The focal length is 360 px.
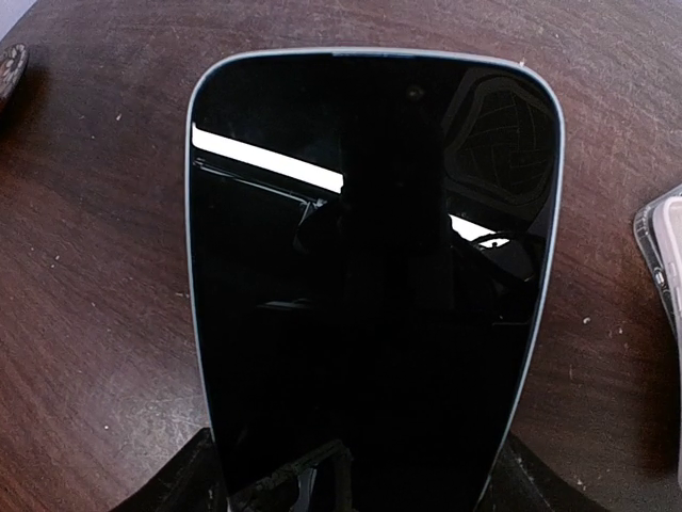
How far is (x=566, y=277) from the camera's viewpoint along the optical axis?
0.14 m

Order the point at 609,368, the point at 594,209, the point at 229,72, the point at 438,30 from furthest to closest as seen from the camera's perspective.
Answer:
the point at 438,30 → the point at 594,209 → the point at 609,368 → the point at 229,72

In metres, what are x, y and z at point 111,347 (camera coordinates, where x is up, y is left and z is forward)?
(-0.045, 0.114, 0.145)

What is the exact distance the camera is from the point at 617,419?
122mm

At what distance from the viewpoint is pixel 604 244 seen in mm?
147

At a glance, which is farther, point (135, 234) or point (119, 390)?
point (135, 234)

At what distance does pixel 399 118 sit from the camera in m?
0.06

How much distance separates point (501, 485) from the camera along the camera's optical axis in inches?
2.85

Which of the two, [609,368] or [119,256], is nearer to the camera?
[609,368]

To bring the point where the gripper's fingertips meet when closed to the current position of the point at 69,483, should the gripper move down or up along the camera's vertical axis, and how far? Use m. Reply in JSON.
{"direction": "down", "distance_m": 0.067}

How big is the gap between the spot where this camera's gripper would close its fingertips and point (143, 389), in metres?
0.11

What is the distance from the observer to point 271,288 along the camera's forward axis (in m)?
0.07

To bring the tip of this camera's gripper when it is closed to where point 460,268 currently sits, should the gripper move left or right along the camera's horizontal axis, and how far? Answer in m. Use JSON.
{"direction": "right", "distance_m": 0.019}

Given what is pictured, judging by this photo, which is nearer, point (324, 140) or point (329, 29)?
point (324, 140)

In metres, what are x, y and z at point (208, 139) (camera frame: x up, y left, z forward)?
(0.022, 0.026, 0.063)

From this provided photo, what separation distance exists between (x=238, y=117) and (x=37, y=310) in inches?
7.48

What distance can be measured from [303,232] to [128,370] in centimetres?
13.5

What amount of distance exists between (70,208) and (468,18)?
0.904ft

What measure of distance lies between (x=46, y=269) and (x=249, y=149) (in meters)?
0.19

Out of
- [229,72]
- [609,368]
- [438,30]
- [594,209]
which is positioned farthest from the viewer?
[438,30]

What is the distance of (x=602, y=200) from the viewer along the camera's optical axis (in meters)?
0.15

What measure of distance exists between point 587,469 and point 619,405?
3.3 centimetres

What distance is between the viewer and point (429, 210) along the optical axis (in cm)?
6.2

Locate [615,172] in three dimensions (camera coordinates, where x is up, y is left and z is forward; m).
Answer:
(0.045, -0.148, 0.158)

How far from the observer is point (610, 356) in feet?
0.43

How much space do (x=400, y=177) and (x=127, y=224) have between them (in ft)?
0.52

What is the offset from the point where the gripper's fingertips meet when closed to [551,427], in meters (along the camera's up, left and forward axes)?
(-0.020, -0.086, 0.033)
